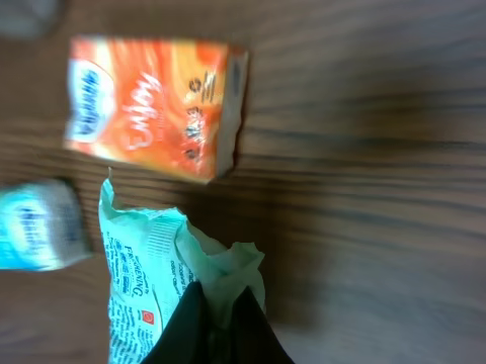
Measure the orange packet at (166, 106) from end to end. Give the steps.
Physical size ≈ 7.6 cm
Endpoints: (70, 95), (240, 116)
Size in the image = √((240 − 70)² + (116 − 95)²) = 171 px
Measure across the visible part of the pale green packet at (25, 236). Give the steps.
Physical size ≈ 5.0 cm
Endpoints: (16, 187), (31, 270)
Size in the image = √((31 − 16)² + (270 − 187)²) = 84 px
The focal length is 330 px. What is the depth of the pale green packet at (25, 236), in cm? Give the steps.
Distance = focal length × physical size ÷ size in the image = 330 × 5.0 ÷ 84 = 19.6 cm
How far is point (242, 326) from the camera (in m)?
0.068
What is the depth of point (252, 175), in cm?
14.7
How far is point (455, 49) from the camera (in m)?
0.106
